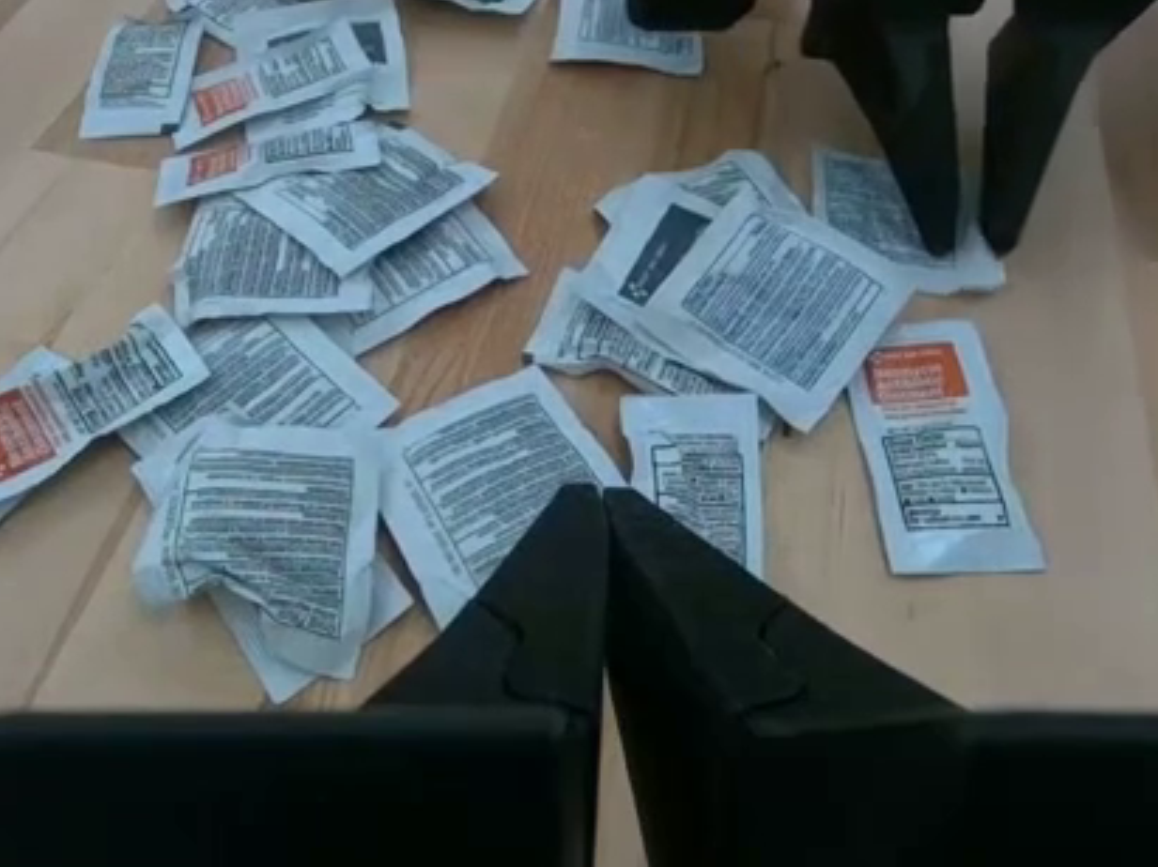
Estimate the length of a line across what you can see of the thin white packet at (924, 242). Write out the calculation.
Real size ~ 5.8 cm
Endpoints: (816, 164), (990, 289)
Size in the image = sqrt((990 - 816)**2 + (289 - 164)**2) = 214 px
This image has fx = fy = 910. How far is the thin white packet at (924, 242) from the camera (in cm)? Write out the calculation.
Depth = focal length * real size / size in the image = 910 * 5.8 / 214 = 24.7 cm
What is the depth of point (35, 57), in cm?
29.7
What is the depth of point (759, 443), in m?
0.207
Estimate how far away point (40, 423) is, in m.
0.205
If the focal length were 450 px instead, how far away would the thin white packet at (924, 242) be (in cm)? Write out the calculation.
Depth = focal length * real size / size in the image = 450 * 5.8 / 214 = 12.2 cm
